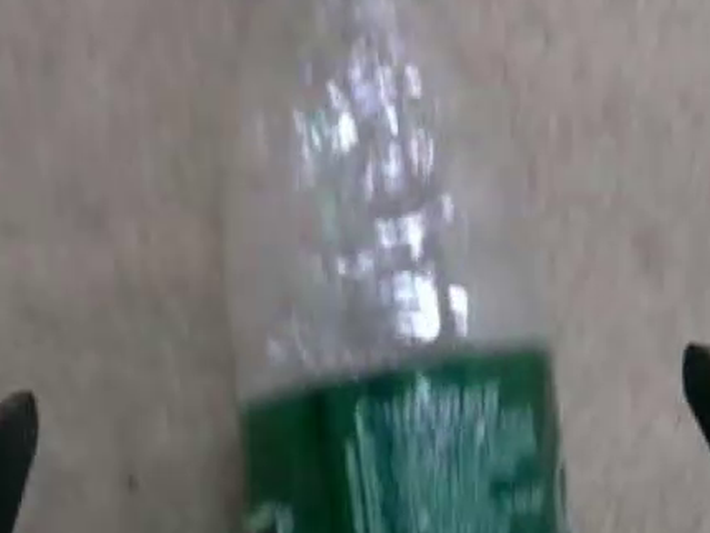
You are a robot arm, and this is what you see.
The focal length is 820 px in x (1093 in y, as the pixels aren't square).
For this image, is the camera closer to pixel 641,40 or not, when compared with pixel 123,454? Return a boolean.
False
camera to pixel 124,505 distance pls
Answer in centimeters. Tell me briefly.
I'd say 15.2 centimeters.
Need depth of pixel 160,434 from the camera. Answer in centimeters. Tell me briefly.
About 15.7 centimeters from the camera.
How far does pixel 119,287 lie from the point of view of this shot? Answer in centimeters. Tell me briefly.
Its depth is about 15.8 centimeters.
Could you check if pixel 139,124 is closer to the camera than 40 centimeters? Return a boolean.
True
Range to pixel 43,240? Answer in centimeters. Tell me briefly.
Close to 15.3 centimeters.
